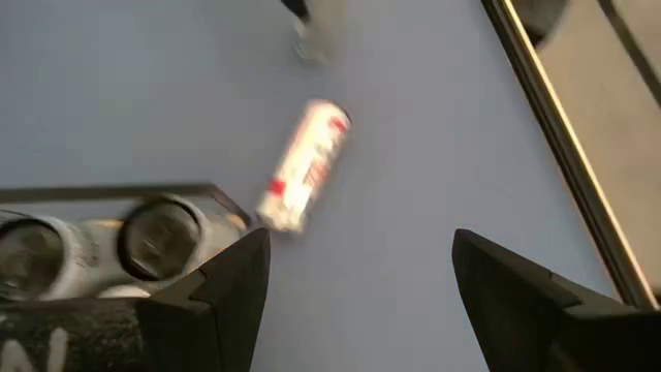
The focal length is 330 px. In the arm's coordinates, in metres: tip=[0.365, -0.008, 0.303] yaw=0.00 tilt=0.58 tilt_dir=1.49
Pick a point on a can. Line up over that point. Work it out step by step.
Can: at (320, 135)
Going straight down, the gripper lands at: (330, 255)
Gap right in the image ≈ -0.014 m
Gap up in the image ≈ 0.132 m
Image right, in the arm's axes = (cos(yaw), sin(yaw)) = (cos(0.00), sin(0.00)) = (1.000, 0.000)
Image up, in the arm's axes = (-sin(yaw), cos(yaw)) = (0.000, 1.000)
Move = gap right × image right + gap up × image up = -0.014 × (1.000, 0.000) + 0.132 × (0.000, 1.000) = (-0.014, 0.132) m
Target = tip + move = (0.365, -0.008) + (-0.014, 0.132) = (0.351, 0.124) m
Length of the move = √((-0.014)² + 0.132²) = 0.133 m
Lined up before the move (within 0.02 m)? 0.133 ≥ 0.02, so no
